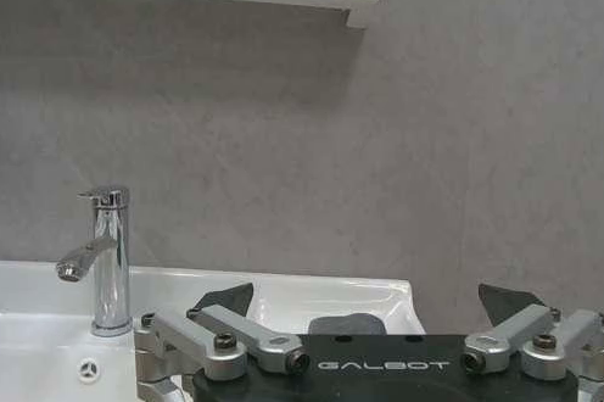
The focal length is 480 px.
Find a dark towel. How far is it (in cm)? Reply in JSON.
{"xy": [347, 322], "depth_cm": 59.9}
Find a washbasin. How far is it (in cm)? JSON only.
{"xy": [9, 291], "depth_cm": 64.6}
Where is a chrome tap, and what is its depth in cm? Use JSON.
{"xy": [110, 260], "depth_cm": 59.7}
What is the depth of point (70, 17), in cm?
65.2
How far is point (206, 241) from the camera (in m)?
0.69
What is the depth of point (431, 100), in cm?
69.3
